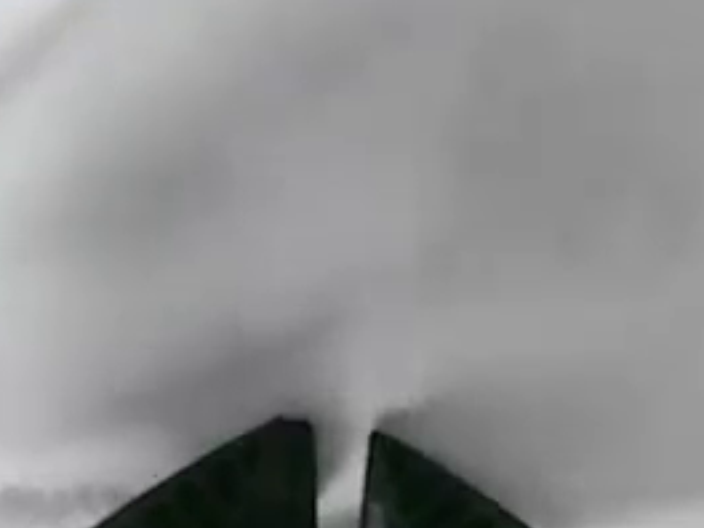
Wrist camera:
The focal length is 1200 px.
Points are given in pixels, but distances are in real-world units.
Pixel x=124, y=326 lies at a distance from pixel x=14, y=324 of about 0.011m.
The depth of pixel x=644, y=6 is 0.115m.
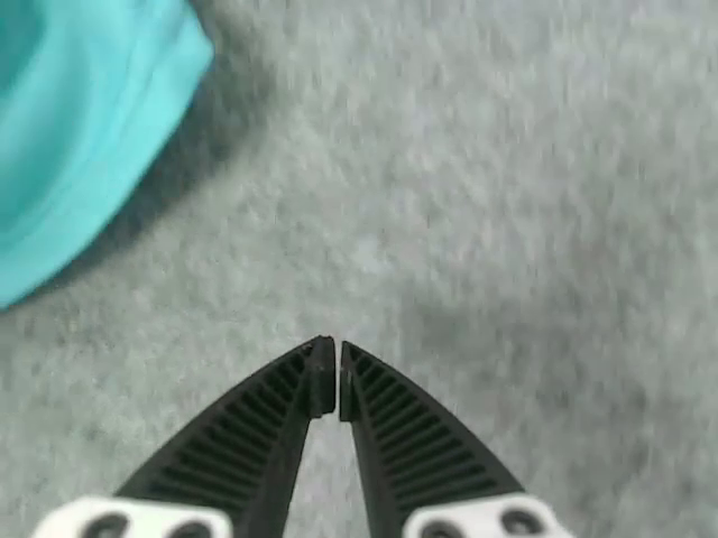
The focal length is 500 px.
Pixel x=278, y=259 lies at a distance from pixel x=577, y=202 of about 0.116m.
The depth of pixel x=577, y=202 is 0.195m.
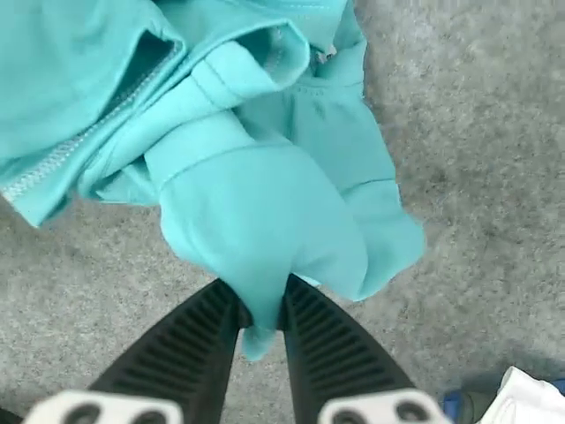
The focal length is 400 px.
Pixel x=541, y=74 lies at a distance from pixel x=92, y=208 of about 0.250m.
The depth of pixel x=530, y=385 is 0.237m.
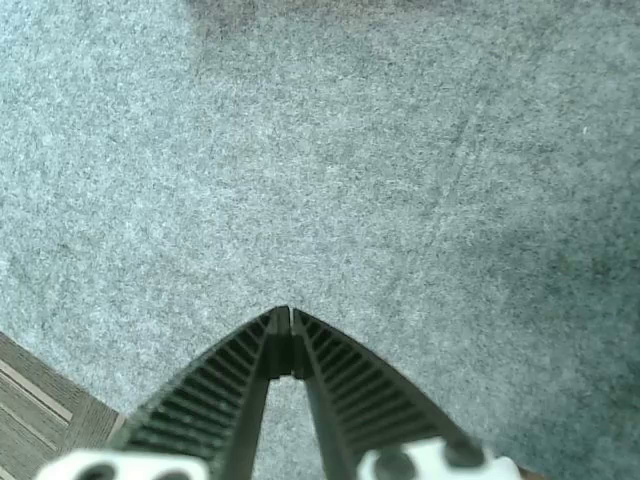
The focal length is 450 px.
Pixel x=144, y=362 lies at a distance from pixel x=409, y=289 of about 0.173m.
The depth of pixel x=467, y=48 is 0.246m.
